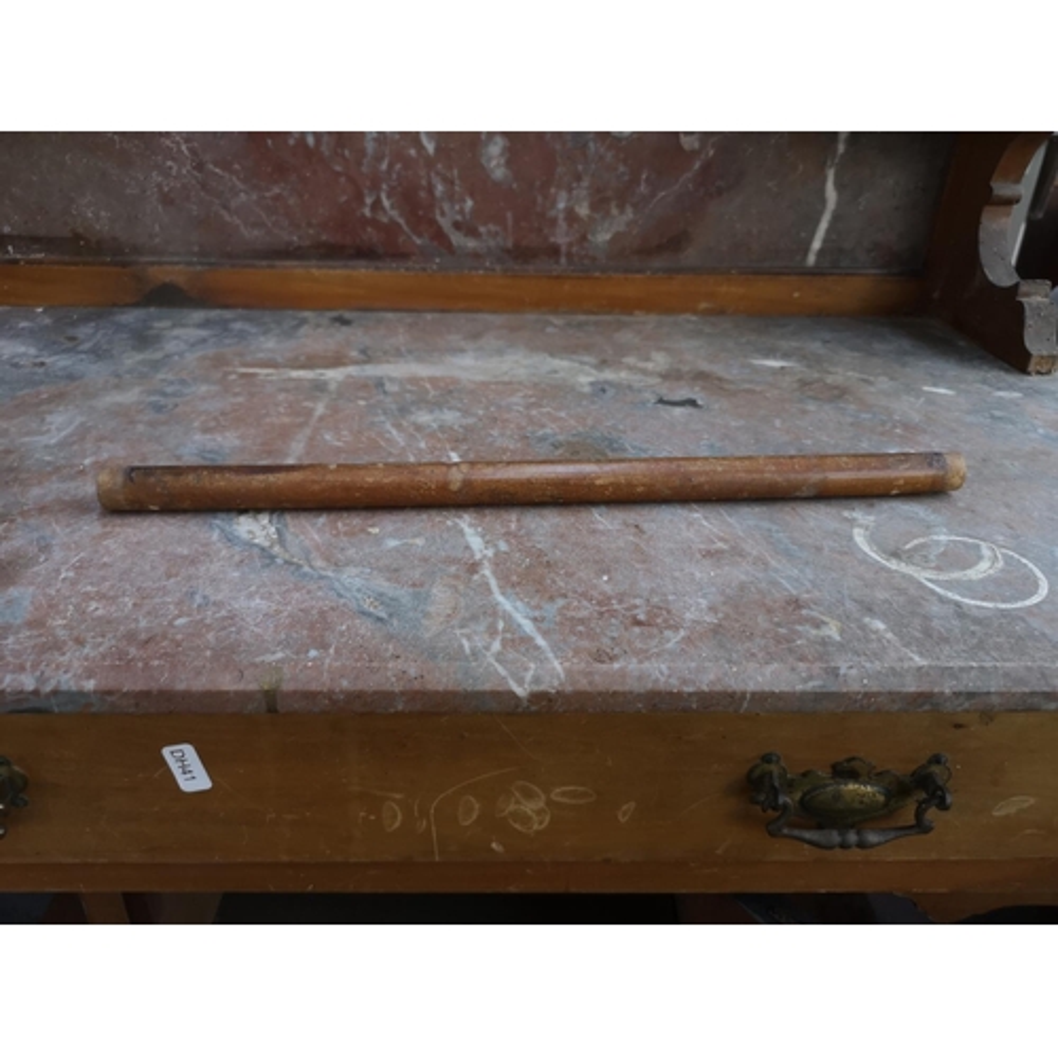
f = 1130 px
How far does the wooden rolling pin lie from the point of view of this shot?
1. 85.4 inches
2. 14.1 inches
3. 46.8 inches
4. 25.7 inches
4. 25.7 inches
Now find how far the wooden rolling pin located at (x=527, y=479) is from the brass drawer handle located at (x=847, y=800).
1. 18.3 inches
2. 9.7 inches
2. 9.7 inches
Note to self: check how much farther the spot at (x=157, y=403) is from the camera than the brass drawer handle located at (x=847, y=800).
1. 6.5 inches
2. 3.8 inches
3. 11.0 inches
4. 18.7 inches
1. 6.5 inches
